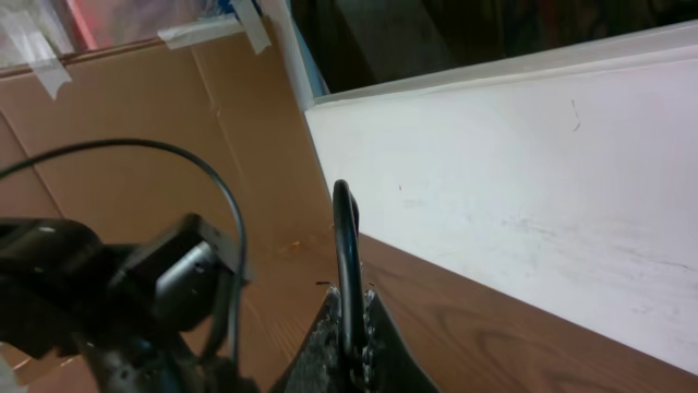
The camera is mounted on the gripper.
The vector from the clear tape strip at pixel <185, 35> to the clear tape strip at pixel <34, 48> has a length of 28.6 cm.
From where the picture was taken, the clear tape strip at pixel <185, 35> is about 81.9 cm away.
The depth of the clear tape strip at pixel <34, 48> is 69.6 cm.
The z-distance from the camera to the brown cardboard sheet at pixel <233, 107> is 89.2 cm.
